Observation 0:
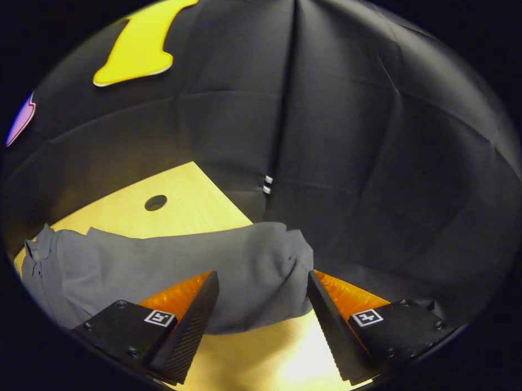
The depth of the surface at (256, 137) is 53.6 centimetres.
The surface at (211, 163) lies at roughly 53.1 centimetres from the camera.
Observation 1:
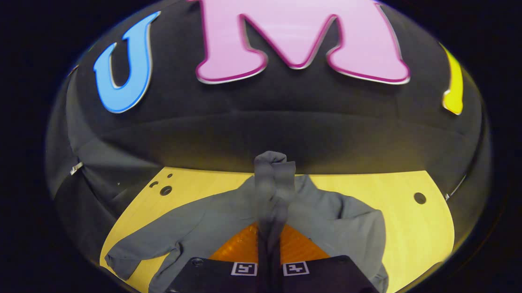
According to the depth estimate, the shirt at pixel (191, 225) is 30.2 centimetres from the camera.
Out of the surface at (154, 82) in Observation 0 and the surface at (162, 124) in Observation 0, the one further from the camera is the surface at (162, 124) in Observation 0.
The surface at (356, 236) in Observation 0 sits 52.7 centimetres from the camera.
